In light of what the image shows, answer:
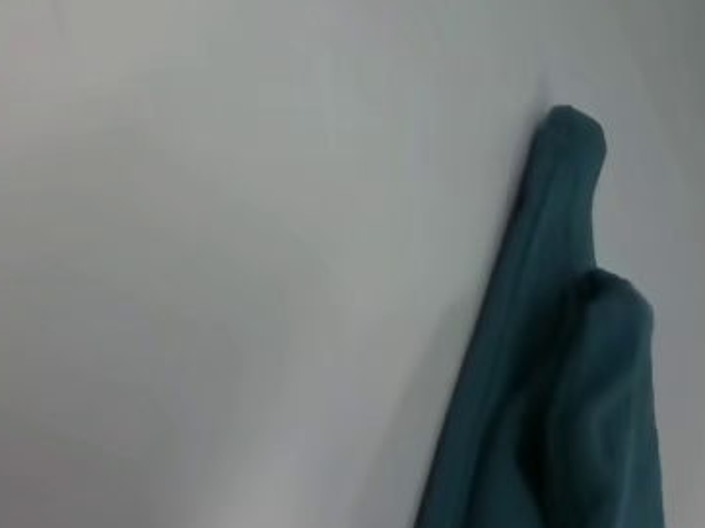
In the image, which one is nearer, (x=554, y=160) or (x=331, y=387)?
(x=331, y=387)

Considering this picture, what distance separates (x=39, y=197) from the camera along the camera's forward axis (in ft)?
0.416

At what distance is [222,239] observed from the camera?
6.50 inches

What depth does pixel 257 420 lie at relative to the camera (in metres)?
0.173

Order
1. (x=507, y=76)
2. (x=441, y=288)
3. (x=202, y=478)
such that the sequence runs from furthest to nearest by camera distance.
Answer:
(x=507, y=76), (x=441, y=288), (x=202, y=478)

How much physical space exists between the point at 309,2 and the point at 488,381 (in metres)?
0.104

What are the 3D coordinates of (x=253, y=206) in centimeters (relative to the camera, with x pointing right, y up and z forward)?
(-1.5, 0.9, 17.4)

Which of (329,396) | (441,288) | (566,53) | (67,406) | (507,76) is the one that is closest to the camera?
(67,406)

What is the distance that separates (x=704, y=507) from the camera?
25.98 inches

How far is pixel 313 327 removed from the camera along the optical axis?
0.193 m

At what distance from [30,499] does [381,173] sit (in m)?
0.117

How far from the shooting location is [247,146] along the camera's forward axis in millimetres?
174

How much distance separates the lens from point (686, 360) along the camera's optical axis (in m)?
0.605

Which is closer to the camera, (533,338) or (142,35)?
(142,35)

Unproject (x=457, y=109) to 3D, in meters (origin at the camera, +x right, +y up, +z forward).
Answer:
(0.023, 0.035, 0.270)

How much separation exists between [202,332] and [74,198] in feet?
0.109

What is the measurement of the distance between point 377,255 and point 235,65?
0.201 feet

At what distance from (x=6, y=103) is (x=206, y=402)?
0.179 feet

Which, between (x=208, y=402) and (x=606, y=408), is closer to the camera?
(x=208, y=402)

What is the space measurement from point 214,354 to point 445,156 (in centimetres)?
11.3

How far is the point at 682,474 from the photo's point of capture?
1.910ft

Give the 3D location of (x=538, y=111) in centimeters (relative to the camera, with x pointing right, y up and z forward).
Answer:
(5.2, 4.3, 34.0)

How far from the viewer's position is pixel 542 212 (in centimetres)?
30.7
